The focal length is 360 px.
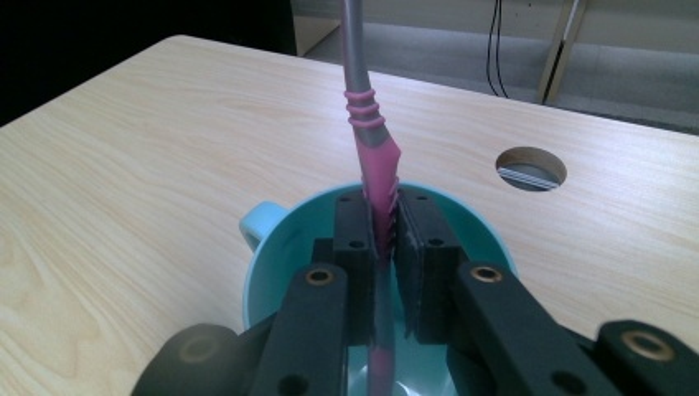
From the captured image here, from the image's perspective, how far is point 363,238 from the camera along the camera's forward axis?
8.3 cm

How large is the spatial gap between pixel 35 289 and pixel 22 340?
0.040 metres

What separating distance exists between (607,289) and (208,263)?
25.2 centimetres

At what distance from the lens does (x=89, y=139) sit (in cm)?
38.4

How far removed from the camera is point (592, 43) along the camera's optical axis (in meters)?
1.187

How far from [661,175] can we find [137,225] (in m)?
0.397

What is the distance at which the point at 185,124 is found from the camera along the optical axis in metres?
0.379

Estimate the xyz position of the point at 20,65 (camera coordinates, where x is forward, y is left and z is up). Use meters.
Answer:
(0.689, 0.633, 0.259)

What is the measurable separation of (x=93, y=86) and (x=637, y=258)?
0.602 meters

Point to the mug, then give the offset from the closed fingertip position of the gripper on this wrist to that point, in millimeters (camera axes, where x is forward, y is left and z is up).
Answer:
(276, 243), offset (20, 36, -8)

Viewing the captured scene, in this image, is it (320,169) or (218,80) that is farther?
(218,80)

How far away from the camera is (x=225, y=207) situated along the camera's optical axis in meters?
0.287

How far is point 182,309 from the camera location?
0.229 metres

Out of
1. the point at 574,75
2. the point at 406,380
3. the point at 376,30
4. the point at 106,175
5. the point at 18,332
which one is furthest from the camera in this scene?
the point at 376,30

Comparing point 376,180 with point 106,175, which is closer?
point 376,180

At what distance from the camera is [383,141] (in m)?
0.097

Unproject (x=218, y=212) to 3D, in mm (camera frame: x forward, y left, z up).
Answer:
(285, 103, -10)

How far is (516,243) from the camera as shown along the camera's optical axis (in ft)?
0.758
